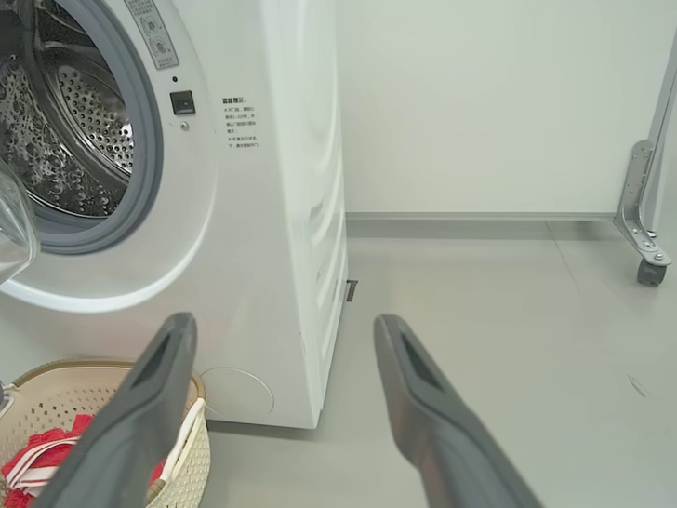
depth reading for point (259, 228) - 472 mm
measured depth of point (497, 32) - 904 mm
est. distance point (105, 334) to point (259, 228) - 271 mm
distance camera to point (105, 334) - 555 mm
